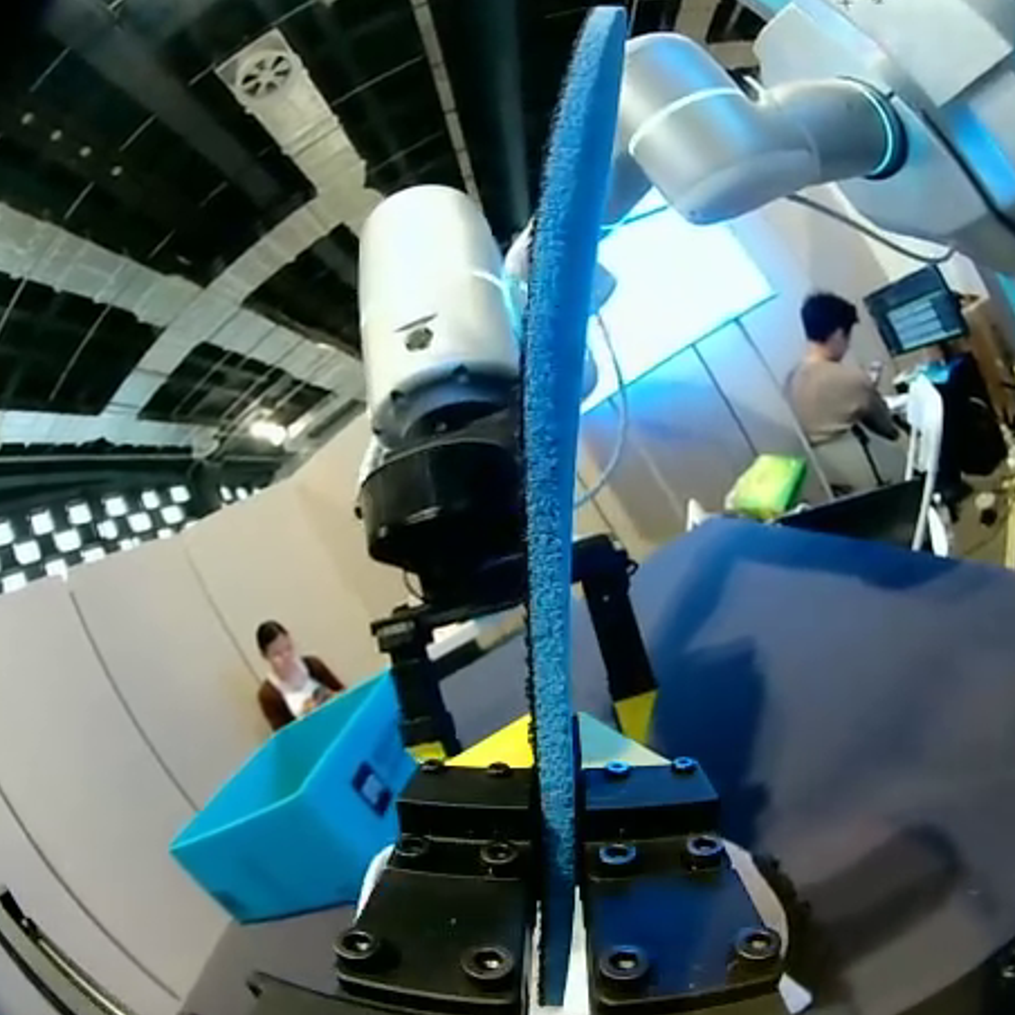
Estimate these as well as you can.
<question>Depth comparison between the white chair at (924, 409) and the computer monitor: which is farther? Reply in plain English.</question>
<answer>Ranking the white chair at (924, 409) and the computer monitor by depth, the farther comes out as the computer monitor.</answer>
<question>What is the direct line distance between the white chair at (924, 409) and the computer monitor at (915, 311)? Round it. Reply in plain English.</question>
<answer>Measured in 3D, the distance from the white chair at (924, 409) to the computer monitor at (915, 311) is 147 cm.</answer>
